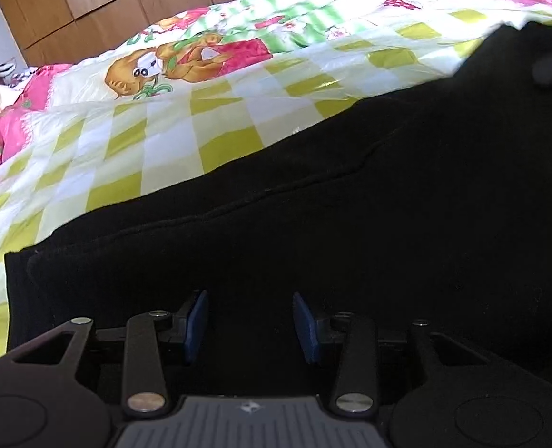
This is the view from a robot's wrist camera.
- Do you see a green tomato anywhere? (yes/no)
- No.
- Find the depth of the spot at (172,253). (in cm)
- Around 17.1 cm.
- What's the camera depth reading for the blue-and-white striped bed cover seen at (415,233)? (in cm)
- I don't see a blue-and-white striped bed cover.
